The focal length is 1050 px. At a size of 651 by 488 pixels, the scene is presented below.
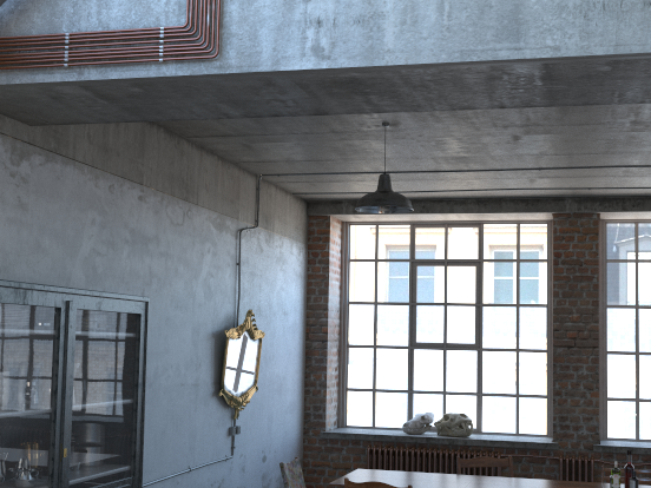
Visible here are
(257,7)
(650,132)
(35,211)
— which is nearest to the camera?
(257,7)

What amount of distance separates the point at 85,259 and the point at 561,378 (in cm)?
726

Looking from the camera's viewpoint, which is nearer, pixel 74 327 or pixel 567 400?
pixel 74 327

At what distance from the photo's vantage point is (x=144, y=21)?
5759 mm

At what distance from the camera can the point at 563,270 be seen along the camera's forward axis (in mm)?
13241

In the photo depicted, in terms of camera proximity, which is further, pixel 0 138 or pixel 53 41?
pixel 0 138

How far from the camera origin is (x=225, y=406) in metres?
10.9

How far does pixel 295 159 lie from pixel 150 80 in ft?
17.0

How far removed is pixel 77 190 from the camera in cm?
776

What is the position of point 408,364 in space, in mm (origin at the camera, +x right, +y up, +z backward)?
(1136, -1656, -14360)

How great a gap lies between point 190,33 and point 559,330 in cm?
867

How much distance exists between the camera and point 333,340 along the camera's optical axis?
14.2 meters

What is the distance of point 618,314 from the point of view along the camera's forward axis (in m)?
13.8

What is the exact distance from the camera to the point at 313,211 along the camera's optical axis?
46.0 feet

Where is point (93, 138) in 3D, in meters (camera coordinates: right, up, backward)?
(-1.79, 0.81, -8.01)

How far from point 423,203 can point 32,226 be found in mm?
7339

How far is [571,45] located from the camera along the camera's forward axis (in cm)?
517

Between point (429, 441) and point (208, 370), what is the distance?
4052mm

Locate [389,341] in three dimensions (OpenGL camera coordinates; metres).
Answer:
(0.89, -1.35, -14.49)

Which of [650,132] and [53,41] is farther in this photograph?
[650,132]

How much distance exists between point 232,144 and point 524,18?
5.26 m

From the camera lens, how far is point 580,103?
242 inches

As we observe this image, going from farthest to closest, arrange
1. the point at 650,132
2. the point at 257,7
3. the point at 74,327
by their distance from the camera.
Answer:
the point at 650,132 → the point at 74,327 → the point at 257,7
